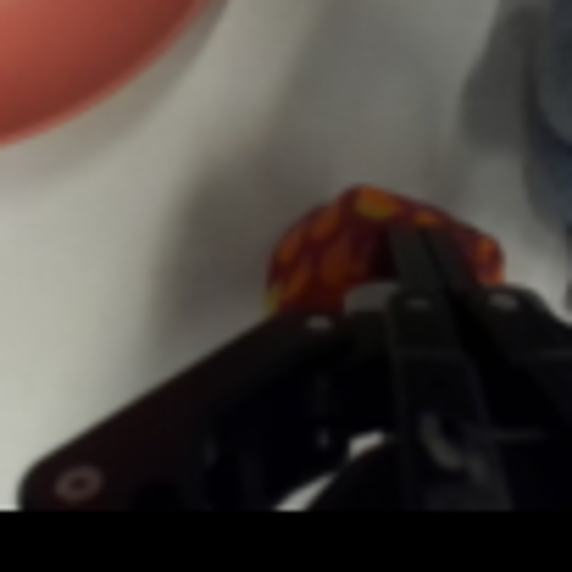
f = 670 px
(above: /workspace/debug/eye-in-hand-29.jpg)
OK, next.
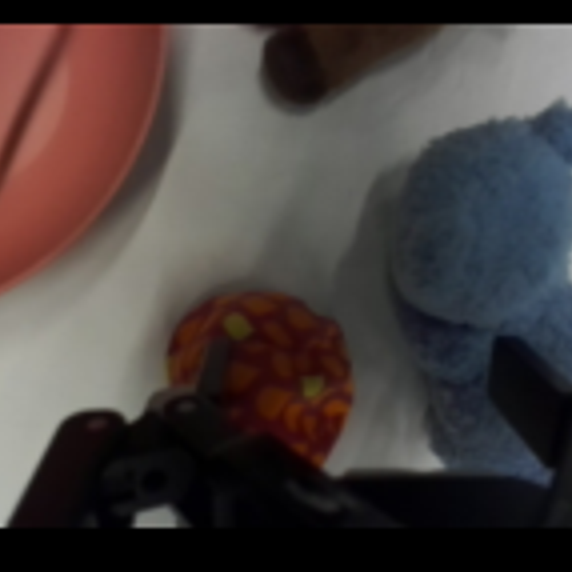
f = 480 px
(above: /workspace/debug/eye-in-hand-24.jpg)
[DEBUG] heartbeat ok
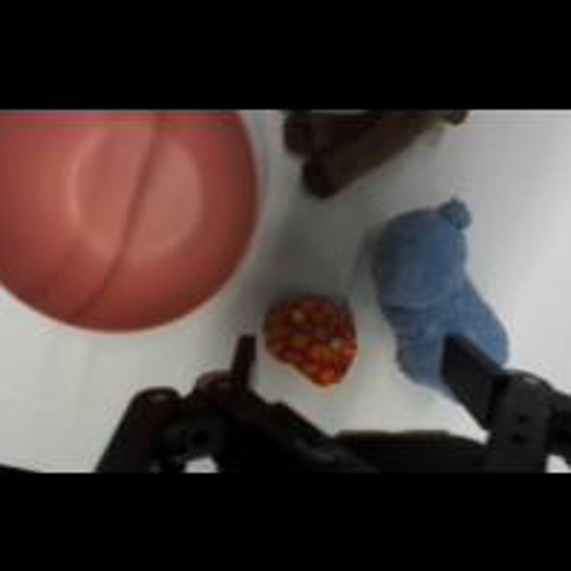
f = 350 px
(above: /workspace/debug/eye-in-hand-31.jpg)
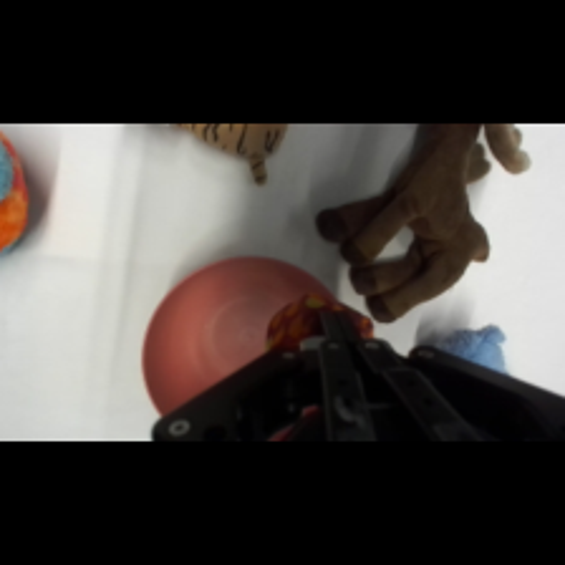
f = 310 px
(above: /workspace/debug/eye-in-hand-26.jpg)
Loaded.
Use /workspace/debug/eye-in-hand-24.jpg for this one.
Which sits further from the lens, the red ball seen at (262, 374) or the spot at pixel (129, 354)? The spot at pixel (129, 354).
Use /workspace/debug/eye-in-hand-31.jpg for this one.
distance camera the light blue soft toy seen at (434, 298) 22.8cm.
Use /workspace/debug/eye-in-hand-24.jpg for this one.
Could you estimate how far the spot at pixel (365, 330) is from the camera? 22.0cm.
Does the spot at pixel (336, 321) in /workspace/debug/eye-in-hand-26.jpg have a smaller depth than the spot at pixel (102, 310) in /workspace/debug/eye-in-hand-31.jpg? Yes.
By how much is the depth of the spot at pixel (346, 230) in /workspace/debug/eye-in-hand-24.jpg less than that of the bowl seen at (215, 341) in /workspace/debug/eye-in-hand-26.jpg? 9.6cm.
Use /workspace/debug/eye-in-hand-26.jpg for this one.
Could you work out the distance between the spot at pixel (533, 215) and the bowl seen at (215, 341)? 35.3cm.
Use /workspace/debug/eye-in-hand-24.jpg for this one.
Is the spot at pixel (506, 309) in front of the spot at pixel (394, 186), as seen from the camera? Yes.
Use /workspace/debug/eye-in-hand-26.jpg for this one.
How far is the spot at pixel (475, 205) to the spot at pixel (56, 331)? 43.8cm.
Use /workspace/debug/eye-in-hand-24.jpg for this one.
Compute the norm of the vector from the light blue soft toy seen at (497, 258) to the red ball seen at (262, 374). 8.1cm.
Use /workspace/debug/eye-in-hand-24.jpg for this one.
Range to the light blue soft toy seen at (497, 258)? 14.3cm.
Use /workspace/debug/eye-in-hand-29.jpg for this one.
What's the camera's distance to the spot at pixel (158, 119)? 21.1cm.
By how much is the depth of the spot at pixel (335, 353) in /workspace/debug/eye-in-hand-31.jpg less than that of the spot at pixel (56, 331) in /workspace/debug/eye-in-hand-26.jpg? 4.9cm.
